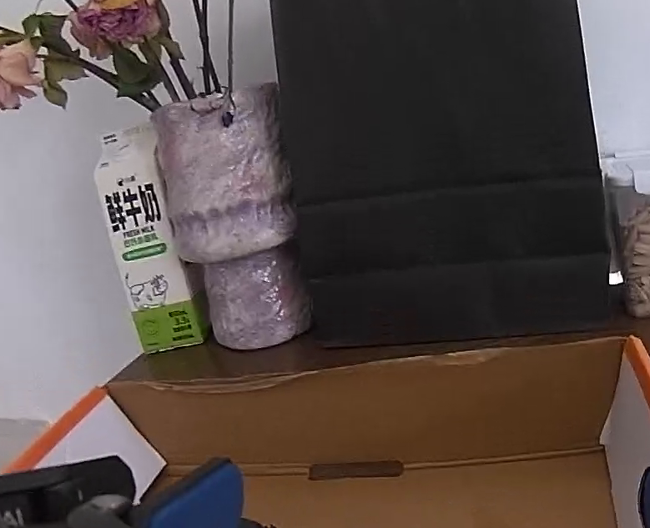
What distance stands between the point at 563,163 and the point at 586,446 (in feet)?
0.729

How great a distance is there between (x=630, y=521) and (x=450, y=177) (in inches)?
12.18

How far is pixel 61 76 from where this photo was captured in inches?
20.51

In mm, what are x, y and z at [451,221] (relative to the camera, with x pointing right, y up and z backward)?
(101, 35, -490)

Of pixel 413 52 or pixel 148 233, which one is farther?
pixel 148 233

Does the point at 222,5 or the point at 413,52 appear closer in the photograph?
the point at 413,52

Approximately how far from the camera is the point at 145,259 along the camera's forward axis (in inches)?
24.57

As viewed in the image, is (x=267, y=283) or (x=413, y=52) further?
(x=267, y=283)

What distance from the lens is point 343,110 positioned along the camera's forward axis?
500 millimetres

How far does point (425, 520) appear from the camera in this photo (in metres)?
0.298

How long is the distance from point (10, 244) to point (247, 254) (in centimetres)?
46.7

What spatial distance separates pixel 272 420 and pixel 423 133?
10.00 inches

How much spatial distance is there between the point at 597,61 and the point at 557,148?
0.465ft

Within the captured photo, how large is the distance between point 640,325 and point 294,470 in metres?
0.297

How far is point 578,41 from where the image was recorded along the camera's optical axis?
404 mm

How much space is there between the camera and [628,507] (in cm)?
24.3

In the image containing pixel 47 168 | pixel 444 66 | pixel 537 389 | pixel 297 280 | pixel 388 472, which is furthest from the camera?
pixel 47 168

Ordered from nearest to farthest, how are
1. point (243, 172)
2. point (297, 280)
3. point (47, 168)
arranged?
point (243, 172)
point (297, 280)
point (47, 168)

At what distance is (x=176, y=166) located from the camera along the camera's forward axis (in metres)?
0.551

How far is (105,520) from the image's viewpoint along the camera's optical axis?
0.275 ft

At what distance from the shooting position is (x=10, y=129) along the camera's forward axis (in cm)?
76.4

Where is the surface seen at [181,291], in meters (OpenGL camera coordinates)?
(-0.149, -0.026, -0.630)

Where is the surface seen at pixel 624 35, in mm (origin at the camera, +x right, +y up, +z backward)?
(262, 216, -492)
